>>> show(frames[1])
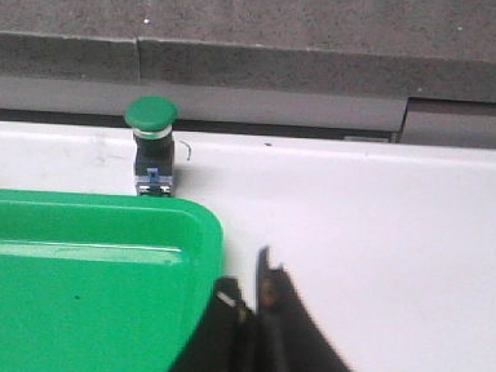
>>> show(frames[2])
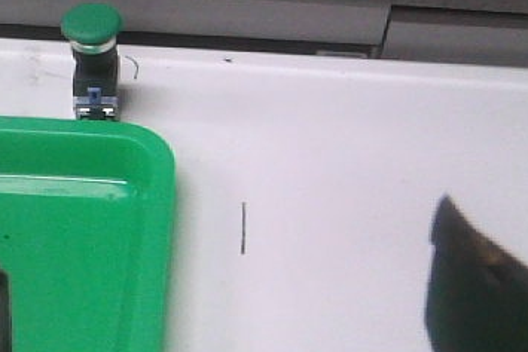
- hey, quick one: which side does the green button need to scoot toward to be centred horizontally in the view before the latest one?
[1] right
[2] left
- 1
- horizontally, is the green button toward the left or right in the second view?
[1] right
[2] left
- 2
